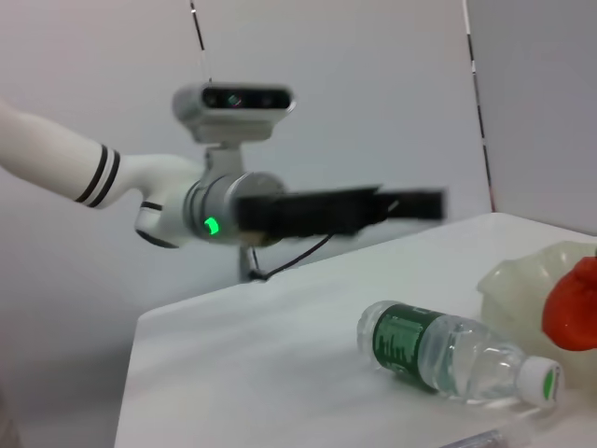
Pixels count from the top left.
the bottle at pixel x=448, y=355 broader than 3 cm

yes

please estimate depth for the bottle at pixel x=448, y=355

17 in

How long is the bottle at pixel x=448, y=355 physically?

7 in

